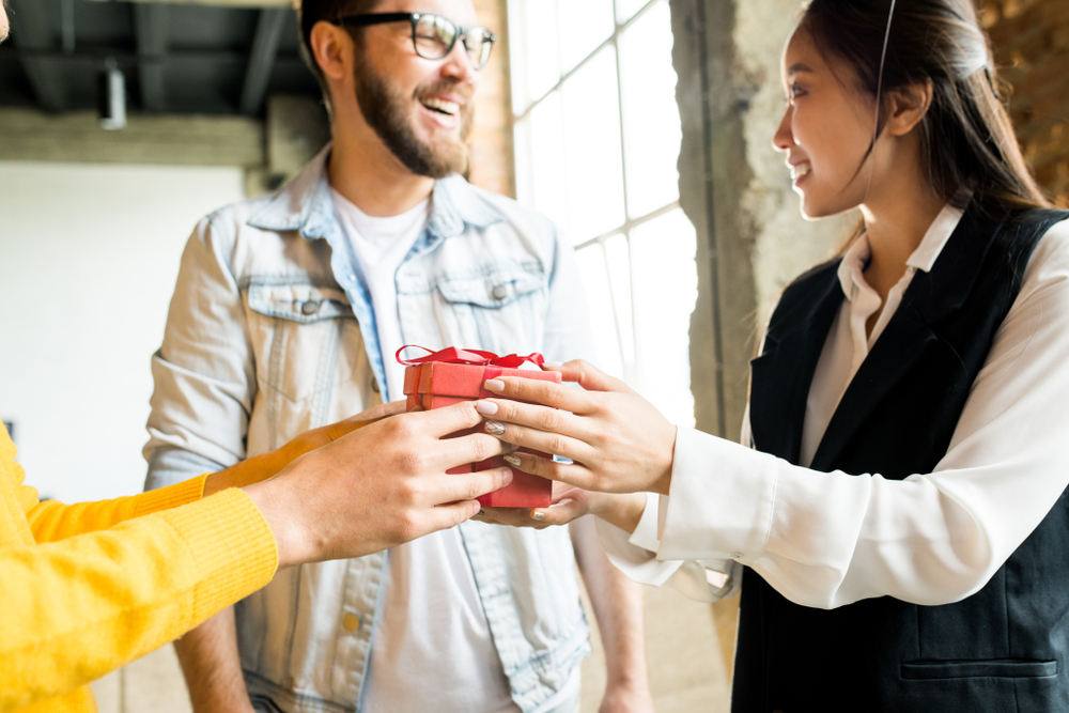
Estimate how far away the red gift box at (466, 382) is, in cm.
81.4
